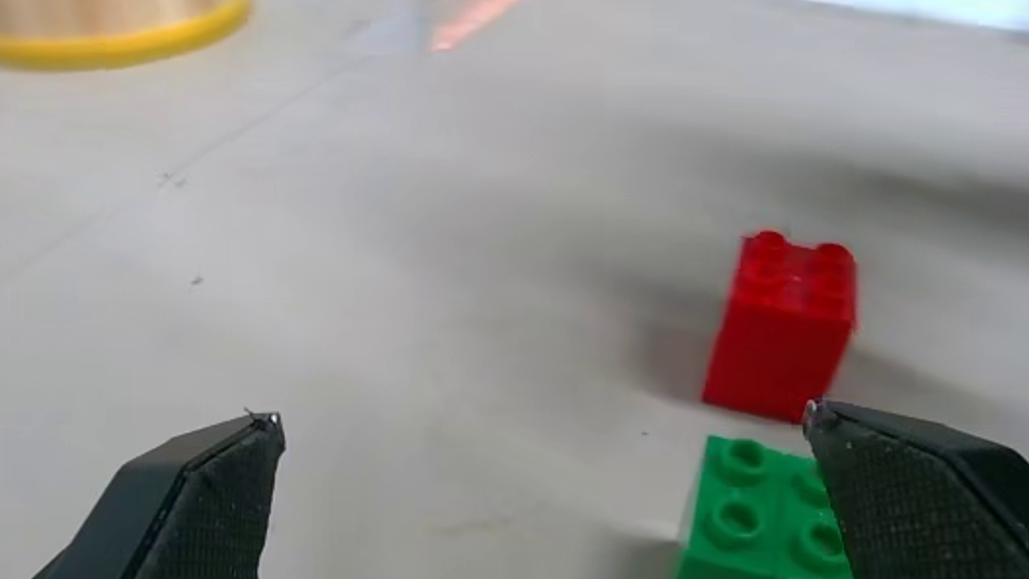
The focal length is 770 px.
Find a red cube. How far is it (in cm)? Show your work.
Position in the image: (788, 320)
Edge pixels: (764, 417), (806, 246)
Span in pixels = √((806 − 764)² + (417 − 246)²) = 176 px
Actual span ≈ 4.8 cm
Depth = focal length × actual span / span in pixels = 770 × 4.8 / 176 = 21.0 cm
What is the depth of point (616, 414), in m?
0.21
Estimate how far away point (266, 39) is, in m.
0.41
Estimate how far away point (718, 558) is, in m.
0.14
